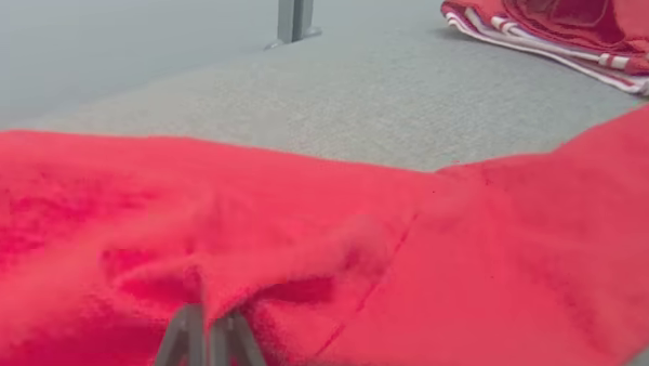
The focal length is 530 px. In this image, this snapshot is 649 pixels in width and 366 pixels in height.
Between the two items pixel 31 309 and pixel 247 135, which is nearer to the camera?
pixel 31 309

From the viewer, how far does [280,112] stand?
33.8 cm

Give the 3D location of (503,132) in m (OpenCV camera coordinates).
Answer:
(0.097, -0.026, 0.330)

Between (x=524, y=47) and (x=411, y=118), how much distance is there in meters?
0.159

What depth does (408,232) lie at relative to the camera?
172mm

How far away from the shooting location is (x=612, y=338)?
0.162 metres

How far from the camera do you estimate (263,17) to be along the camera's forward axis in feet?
2.621

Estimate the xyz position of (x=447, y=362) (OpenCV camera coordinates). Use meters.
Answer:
(0.031, 0.045, 0.135)

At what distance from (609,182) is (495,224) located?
0.150 feet

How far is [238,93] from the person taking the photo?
0.360m

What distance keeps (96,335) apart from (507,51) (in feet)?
1.304

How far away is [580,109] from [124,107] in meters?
0.279

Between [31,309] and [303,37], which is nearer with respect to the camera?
[31,309]

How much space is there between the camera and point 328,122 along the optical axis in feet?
1.072

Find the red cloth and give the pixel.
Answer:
(215, 305)

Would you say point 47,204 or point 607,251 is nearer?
point 47,204

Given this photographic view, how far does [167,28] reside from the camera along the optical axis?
2.309 ft

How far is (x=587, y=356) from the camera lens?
158 mm
